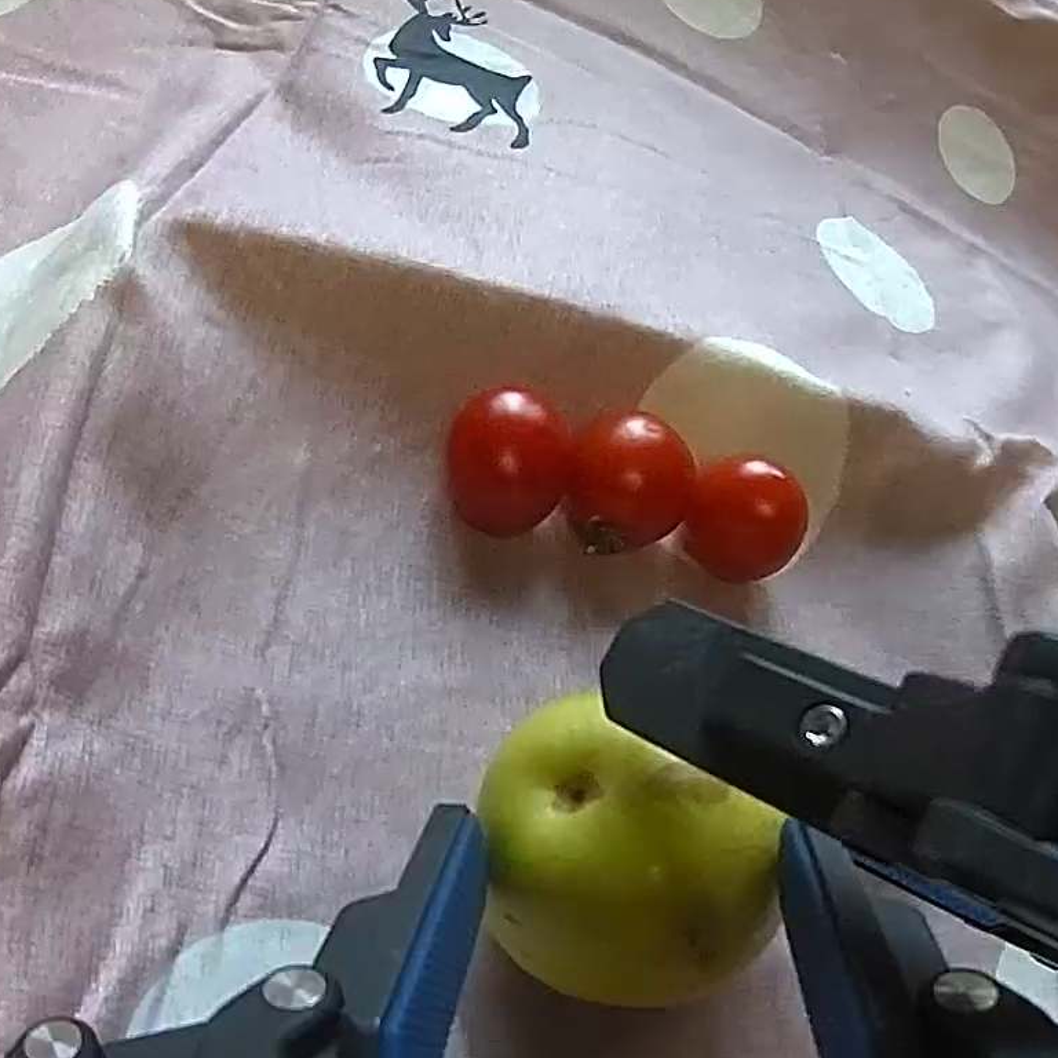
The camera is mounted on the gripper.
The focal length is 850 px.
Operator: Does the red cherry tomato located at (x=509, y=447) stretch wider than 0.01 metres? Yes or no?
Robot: Yes
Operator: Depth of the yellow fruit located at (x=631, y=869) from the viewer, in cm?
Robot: About 10.3 centimetres
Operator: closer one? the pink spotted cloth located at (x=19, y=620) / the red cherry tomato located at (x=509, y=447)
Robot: The pink spotted cloth
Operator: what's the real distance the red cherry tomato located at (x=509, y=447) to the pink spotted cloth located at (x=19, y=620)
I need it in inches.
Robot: About 4.0 inches
